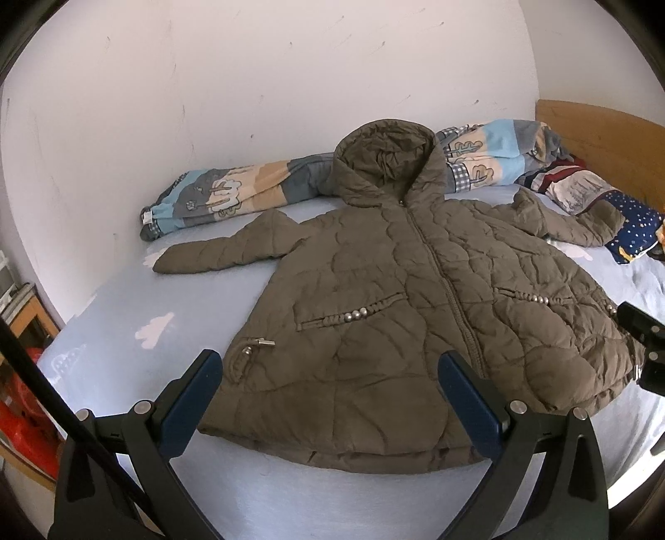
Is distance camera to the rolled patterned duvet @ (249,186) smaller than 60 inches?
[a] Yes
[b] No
[a]
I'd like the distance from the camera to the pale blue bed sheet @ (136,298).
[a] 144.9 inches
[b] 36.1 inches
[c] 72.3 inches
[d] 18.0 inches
[d]
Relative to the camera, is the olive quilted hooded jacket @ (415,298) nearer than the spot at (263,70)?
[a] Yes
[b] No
[a]
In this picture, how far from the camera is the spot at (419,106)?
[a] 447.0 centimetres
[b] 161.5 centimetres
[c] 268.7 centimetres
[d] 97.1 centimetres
[d]
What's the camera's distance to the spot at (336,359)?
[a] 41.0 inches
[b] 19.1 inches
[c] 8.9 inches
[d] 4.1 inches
[c]
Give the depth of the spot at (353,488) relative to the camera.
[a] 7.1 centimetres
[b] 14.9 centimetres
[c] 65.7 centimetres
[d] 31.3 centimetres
[b]
